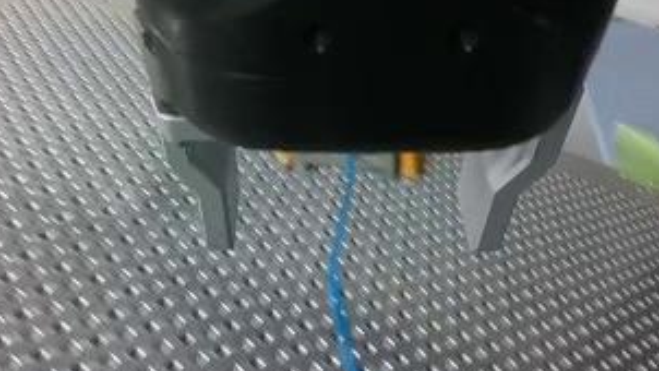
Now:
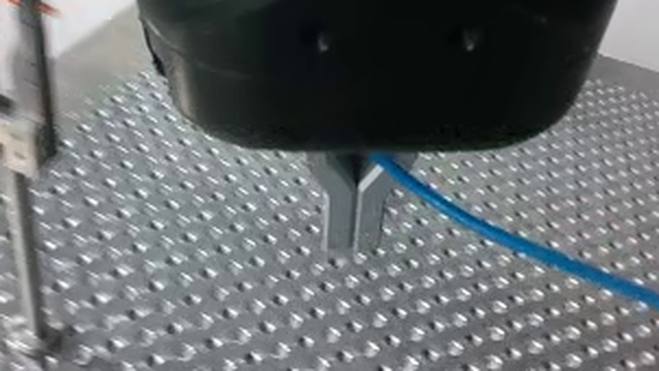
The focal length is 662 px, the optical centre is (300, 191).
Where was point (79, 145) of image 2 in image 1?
out of view
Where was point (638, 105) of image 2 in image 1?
hidden
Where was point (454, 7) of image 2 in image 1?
on the gripper
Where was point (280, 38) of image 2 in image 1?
on the gripper
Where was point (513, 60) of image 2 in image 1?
on the gripper
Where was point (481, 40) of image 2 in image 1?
on the gripper
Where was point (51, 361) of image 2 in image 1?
out of view
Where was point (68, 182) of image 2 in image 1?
out of view
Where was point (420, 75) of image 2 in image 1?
on the gripper
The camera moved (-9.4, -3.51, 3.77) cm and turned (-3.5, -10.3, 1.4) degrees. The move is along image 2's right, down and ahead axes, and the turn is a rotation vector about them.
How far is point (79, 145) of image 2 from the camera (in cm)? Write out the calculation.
Match in image 1: out of view, so can't triangulate
Estimated depth: about 41.2 cm
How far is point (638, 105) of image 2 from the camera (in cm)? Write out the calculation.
Match in image 1: hidden, so can't triangulate
Estimated depth: about 59.3 cm
